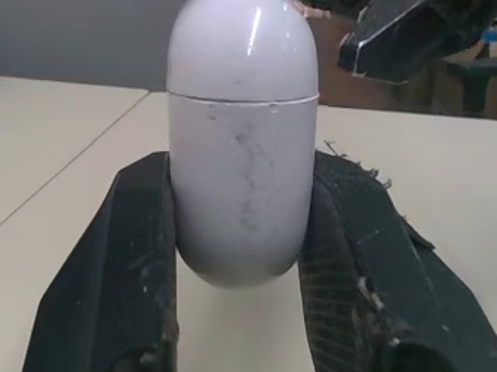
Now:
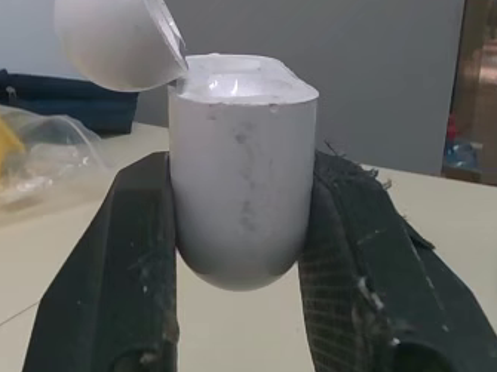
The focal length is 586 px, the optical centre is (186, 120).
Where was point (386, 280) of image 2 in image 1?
on the gripper
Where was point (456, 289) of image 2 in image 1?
on the gripper
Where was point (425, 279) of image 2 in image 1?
on the gripper
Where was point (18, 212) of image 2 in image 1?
out of view
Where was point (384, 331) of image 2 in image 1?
on the gripper
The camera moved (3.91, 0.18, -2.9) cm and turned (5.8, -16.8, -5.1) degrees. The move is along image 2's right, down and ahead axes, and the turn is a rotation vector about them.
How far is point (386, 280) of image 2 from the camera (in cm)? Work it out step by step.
Same point in image 1: it moves with the camera, so can't triangulate
Estimated depth ≈ 6.4 cm
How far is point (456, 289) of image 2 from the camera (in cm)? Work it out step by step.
Same point in image 1: it moves with the camera, so can't triangulate
Estimated depth ≈ 6.5 cm
